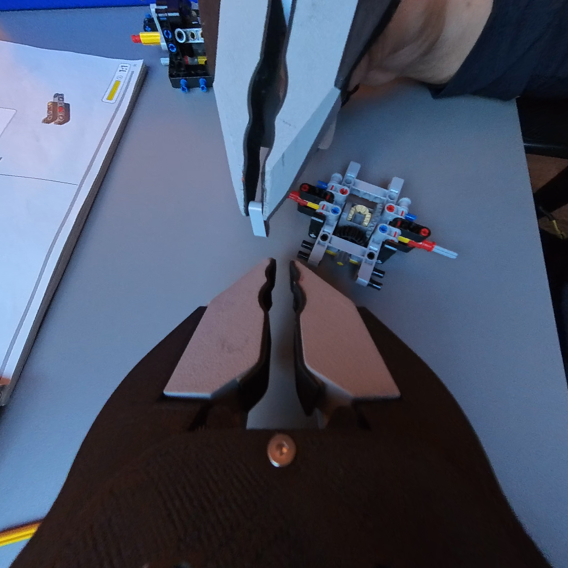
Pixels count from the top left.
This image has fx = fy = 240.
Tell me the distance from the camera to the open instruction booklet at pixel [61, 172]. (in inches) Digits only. 6.7
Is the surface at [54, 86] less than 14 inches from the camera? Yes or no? yes
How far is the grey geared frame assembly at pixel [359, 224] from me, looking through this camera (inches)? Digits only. 6.3
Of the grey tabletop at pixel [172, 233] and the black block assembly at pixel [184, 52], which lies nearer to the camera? grey tabletop
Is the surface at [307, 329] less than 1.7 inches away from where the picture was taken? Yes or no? no
